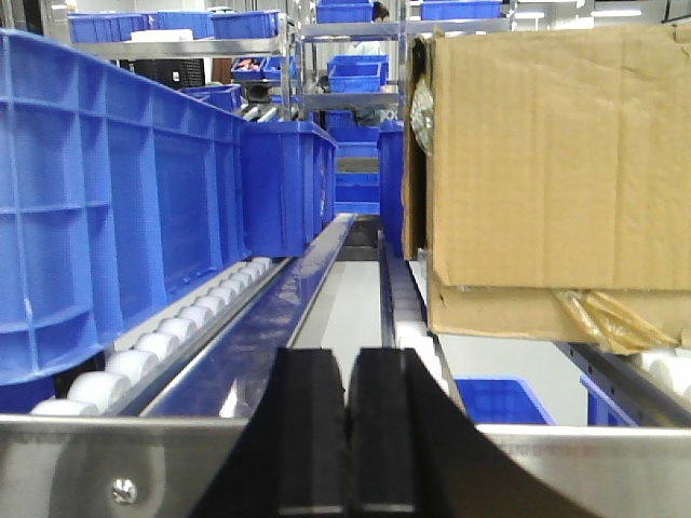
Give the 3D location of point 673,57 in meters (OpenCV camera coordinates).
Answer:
(0.190, -0.108, 0.318)

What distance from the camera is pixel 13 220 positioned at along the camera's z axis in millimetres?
252

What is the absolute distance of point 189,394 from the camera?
0.291 meters

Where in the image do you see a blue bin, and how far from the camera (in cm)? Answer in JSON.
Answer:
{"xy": [109, 194], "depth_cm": 31.4}

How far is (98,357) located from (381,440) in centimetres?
28.2

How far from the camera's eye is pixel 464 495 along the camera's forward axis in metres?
0.065

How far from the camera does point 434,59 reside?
1.124 feet

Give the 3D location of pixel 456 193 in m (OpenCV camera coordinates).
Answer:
(0.069, -0.031, 0.345)

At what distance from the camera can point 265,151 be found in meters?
0.652

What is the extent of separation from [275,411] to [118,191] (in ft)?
0.921

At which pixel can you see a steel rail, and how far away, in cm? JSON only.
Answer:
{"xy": [97, 458], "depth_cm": 21.2}

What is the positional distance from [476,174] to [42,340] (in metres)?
0.260

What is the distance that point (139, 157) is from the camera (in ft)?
1.195

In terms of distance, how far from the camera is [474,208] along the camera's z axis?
34.4cm

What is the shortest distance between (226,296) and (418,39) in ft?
0.856

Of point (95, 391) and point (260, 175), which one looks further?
point (260, 175)

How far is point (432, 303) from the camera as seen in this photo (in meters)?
0.356

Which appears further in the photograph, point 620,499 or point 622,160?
point 622,160

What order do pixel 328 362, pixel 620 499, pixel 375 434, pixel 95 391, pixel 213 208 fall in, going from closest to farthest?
pixel 375 434 < pixel 328 362 < pixel 620 499 < pixel 95 391 < pixel 213 208

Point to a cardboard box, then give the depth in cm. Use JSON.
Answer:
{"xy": [551, 172], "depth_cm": 33.5}
